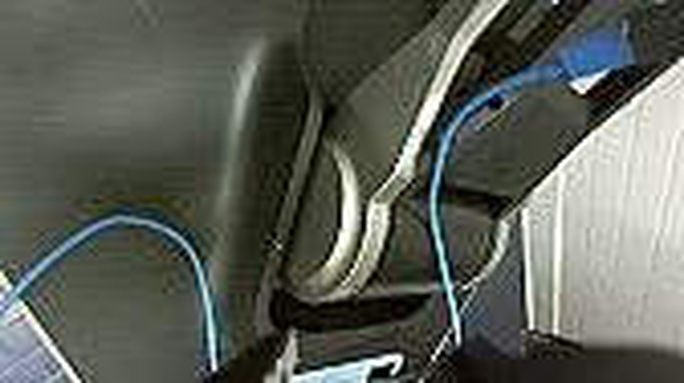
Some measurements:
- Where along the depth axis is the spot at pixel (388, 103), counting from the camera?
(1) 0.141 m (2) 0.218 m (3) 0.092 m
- 2
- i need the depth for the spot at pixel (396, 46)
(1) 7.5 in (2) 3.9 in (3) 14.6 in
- 3
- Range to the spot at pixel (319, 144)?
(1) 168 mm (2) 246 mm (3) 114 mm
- 2
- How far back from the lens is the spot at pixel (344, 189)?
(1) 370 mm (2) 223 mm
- 2
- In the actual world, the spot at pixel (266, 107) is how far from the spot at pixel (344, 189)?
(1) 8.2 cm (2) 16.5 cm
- 1
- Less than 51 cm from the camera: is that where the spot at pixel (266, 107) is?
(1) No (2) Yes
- 2
